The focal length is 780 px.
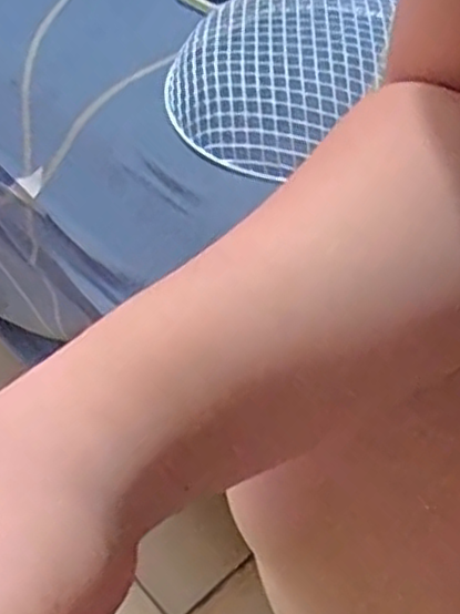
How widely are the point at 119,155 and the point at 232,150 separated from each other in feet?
0.284

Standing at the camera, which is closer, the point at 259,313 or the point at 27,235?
the point at 259,313

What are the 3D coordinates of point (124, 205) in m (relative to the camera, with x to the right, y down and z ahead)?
(-0.068, -0.065, 0.501)

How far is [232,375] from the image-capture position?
18.9cm

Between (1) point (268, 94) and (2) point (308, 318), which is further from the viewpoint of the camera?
(1) point (268, 94)

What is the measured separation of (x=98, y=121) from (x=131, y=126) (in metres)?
0.027

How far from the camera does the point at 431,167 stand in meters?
0.249

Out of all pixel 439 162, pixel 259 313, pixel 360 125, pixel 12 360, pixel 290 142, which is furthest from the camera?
pixel 12 360

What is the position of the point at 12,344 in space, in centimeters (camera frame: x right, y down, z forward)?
(-22.5, 3.8, 81.4)

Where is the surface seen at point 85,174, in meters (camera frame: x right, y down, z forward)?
(-0.097, -0.089, 0.524)

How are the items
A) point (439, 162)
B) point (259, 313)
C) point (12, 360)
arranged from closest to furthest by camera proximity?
1. point (259, 313)
2. point (439, 162)
3. point (12, 360)

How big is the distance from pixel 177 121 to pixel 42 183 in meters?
0.117

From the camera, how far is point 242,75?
0.474 m

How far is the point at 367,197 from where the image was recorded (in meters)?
0.243

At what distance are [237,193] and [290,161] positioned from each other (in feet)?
0.135

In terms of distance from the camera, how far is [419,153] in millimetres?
253

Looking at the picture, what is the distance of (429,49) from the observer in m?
0.297

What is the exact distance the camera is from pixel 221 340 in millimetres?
190

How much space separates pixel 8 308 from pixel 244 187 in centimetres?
35.9

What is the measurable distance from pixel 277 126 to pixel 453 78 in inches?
6.79

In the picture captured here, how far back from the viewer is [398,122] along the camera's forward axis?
0.266 m

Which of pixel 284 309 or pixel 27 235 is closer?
pixel 284 309

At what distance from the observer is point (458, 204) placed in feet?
0.798
